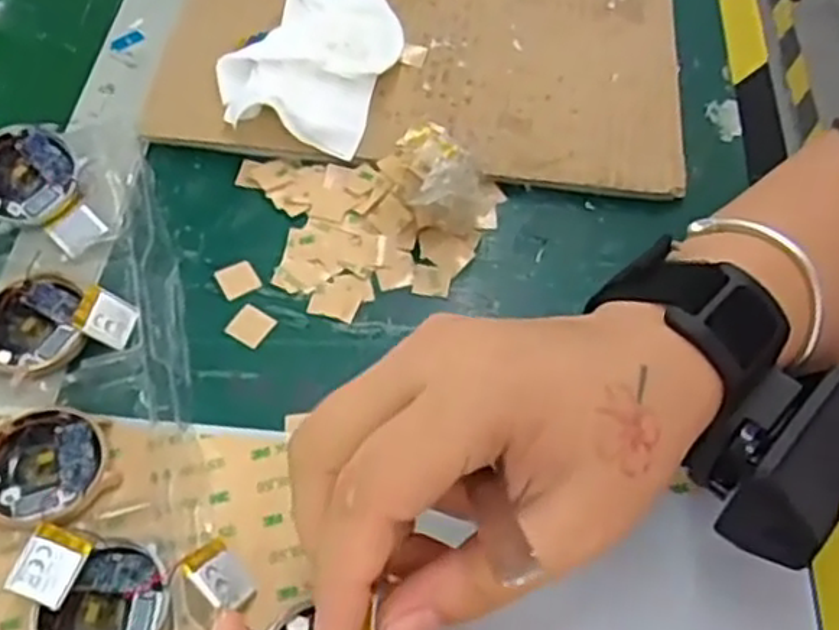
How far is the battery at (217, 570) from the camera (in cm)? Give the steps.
Opposite edges: (195, 549), (245, 606)
Physical size ≈ 2.5 cm
Size in pixels = √((245 − 195)² + (606 − 549)²) = 76 px
Focal length ≈ 890 px
Depth = focal length × physical size / size in pixels = 890 × 2.5 / 76 = 29.3 cm
